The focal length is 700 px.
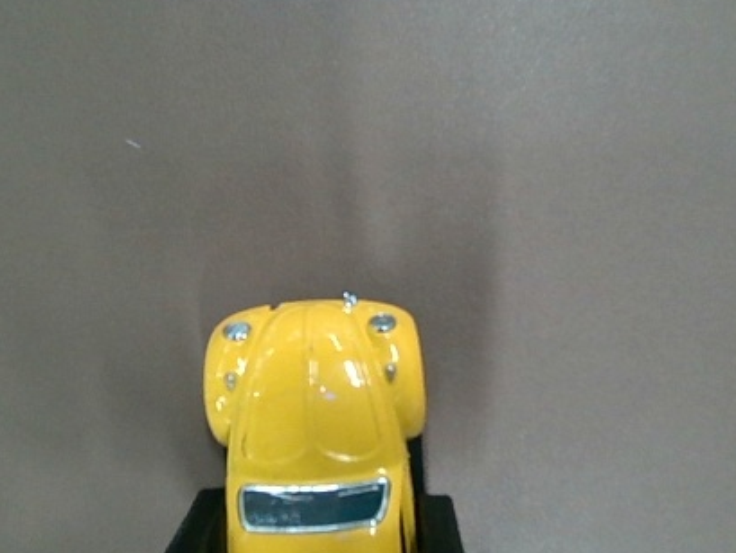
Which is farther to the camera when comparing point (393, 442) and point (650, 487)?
point (650, 487)

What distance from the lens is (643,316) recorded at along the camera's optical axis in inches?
6.48

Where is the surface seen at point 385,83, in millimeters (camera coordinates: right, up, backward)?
(4, 44, -160)

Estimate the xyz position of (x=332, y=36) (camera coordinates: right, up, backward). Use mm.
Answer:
(-8, 55, -159)

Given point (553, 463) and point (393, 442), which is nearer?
point (393, 442)

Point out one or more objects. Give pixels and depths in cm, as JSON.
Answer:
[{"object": "yellow car", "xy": [314, 465], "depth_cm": 13.1}]

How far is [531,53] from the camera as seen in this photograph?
0.16 m

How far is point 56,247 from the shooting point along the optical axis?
163 mm

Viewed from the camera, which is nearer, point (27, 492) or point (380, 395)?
point (380, 395)

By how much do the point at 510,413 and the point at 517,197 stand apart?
51 millimetres

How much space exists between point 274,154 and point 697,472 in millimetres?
127

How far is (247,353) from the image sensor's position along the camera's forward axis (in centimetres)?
13.9

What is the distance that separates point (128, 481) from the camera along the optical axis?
168 millimetres

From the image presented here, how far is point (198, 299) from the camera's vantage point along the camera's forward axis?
16.4 cm

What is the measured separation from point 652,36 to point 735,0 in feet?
0.07

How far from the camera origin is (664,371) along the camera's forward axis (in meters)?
0.17

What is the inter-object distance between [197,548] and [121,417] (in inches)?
1.84

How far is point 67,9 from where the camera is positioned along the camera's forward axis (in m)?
0.16
